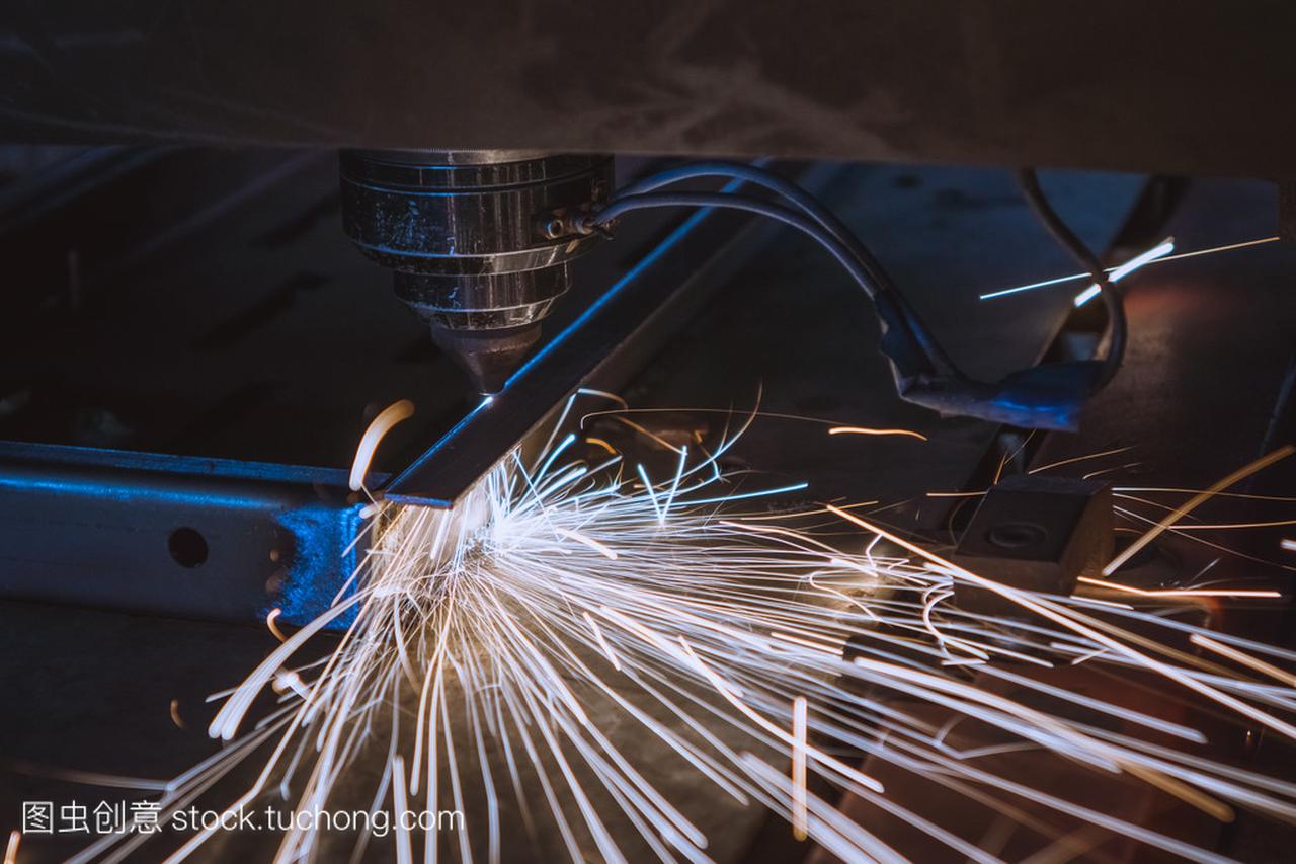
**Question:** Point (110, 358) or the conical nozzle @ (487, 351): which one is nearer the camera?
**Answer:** The conical nozzle @ (487, 351).

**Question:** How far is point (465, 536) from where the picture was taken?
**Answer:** 0.515 m.

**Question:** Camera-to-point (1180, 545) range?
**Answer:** 0.499 m.

